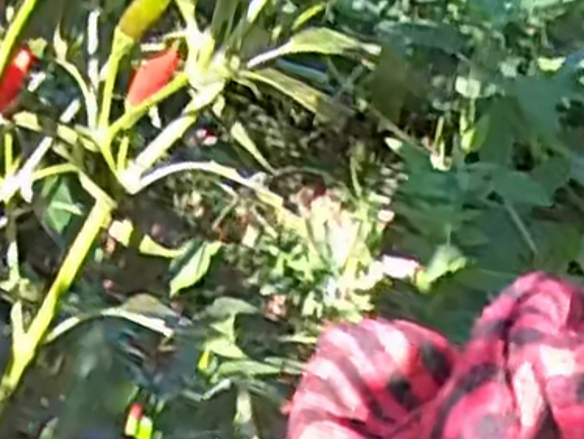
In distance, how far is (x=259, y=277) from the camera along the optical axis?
973mm

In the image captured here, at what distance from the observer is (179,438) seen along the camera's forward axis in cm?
48.3

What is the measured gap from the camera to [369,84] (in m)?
1.078

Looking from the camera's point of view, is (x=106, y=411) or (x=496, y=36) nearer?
(x=106, y=411)

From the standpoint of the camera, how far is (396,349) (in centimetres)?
34.4

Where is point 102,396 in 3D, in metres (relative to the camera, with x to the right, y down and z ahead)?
(-0.072, 0.067, 0.410)

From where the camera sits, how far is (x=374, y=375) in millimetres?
339

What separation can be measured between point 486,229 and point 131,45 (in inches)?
18.92

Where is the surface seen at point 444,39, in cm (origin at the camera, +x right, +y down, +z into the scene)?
(14.9, -17.6, 108.3)

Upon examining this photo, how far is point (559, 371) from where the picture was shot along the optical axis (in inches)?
10.19

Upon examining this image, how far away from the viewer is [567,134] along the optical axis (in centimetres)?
94.7

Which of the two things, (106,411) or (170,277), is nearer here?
(106,411)

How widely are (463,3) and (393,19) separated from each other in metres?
0.085

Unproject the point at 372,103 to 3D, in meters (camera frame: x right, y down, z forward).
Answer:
(0.080, -0.116, 1.102)

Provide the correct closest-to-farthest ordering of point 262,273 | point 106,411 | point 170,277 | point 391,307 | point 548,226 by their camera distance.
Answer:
point 106,411, point 170,277, point 548,226, point 391,307, point 262,273

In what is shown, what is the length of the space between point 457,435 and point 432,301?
1.911 feet

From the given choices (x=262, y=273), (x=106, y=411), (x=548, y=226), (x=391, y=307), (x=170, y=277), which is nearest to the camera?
(x=106, y=411)

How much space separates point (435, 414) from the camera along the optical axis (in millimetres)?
284

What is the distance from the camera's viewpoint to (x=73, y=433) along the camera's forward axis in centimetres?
40.7

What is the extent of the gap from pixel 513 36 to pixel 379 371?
2.491 ft

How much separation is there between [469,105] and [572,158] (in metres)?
0.115

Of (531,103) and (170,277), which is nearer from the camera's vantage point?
(170,277)

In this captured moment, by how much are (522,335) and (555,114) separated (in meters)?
0.697
